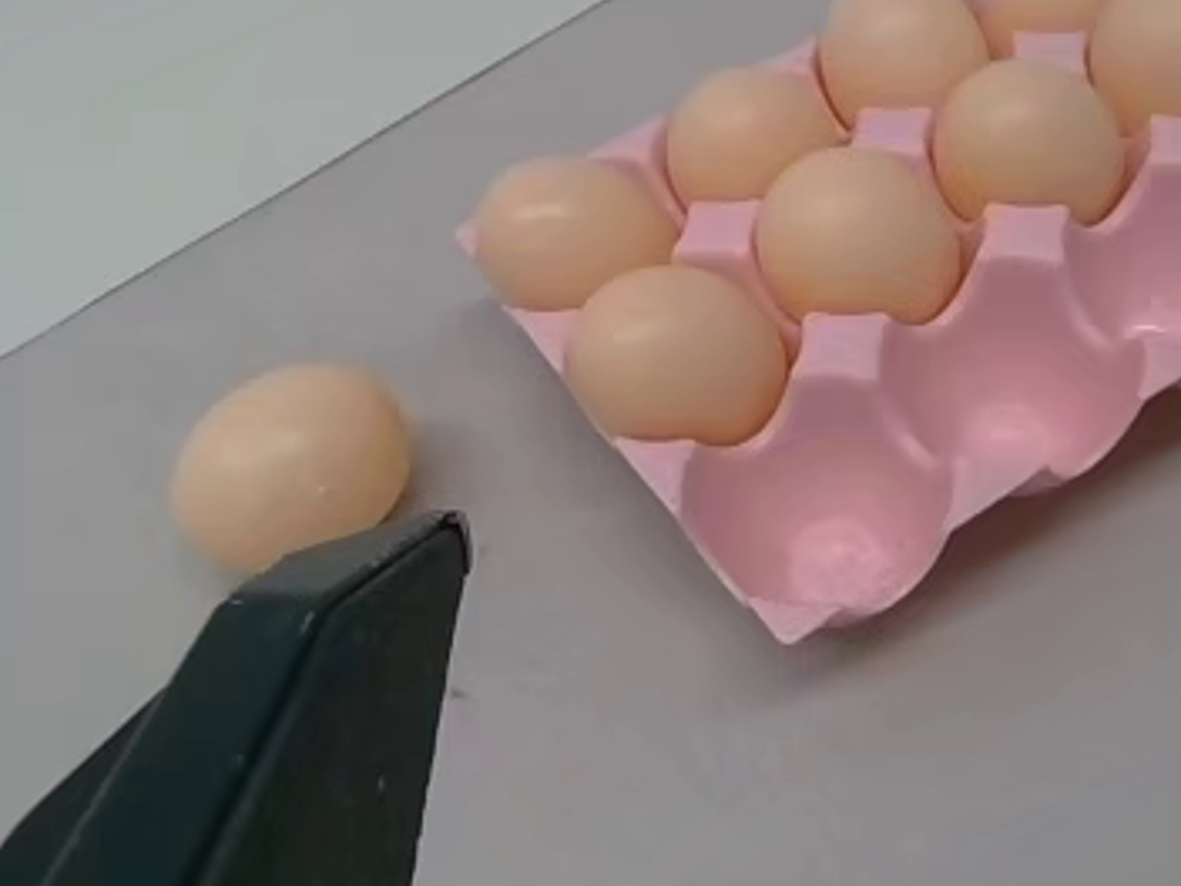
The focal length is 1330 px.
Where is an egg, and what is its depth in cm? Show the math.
Pixel: (293, 461)
Endpoints: (173, 507), (404, 416)
Size in pixels = sqrt((404 - 173)**2 + (507 - 416)**2) = 248 px
True size ~ 4.6 cm
Depth = focal length * true size / size in pixels = 1330 * 4.6 / 248 = 24.7 cm
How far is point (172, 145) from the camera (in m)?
0.368
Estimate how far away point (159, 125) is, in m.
0.376
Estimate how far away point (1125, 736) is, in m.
0.226
